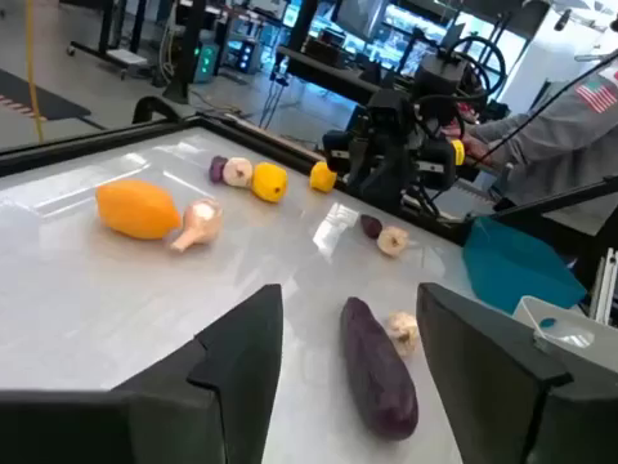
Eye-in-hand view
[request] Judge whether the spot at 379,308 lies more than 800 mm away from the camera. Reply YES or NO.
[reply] NO
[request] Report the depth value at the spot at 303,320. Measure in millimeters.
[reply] I'd estimate 374 mm.
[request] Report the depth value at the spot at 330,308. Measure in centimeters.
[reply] That's 40.4 cm.
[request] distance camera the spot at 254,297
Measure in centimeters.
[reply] It's about 9.7 cm away.
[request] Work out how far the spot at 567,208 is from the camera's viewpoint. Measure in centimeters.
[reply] Depth: 68.6 cm.
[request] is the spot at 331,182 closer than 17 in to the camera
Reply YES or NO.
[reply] NO
